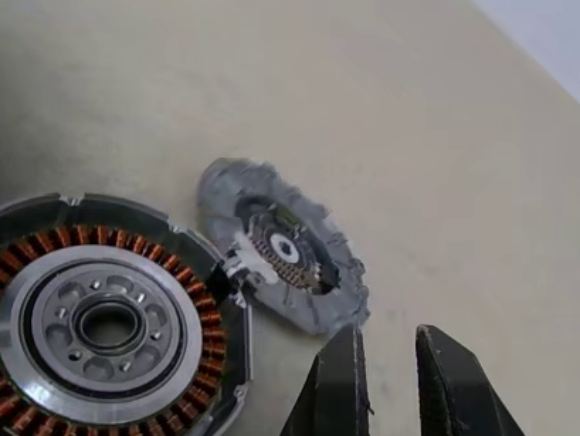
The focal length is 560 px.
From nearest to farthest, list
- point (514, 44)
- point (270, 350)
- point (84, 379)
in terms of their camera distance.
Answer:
point (84, 379) < point (270, 350) < point (514, 44)

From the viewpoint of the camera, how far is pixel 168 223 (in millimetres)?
180

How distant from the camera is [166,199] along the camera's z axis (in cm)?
19.9

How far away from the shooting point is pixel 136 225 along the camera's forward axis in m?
0.178

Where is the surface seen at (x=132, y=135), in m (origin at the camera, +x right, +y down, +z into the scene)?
(-0.058, -0.030, 0.212)

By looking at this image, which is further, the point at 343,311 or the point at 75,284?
the point at 343,311

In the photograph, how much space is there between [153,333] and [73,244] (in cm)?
3.4

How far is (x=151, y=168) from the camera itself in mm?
205

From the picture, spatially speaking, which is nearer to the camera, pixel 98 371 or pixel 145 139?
pixel 98 371

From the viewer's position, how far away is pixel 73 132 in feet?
0.651

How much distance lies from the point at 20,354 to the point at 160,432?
39mm

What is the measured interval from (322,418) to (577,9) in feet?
1.994

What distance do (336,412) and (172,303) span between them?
9.7 centimetres

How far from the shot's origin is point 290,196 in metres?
0.231

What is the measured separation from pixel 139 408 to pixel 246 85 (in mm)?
174

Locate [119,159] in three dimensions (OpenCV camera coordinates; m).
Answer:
(-0.059, -0.020, 0.201)

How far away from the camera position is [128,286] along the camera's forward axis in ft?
0.524

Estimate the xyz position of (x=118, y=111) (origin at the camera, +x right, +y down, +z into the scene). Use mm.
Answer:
(-64, -39, 217)

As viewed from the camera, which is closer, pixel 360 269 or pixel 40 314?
pixel 40 314

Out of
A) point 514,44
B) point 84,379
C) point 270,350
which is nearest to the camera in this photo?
point 84,379

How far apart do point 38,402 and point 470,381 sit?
0.102m

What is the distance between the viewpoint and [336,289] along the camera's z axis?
211 millimetres

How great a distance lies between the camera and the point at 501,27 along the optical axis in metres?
0.595
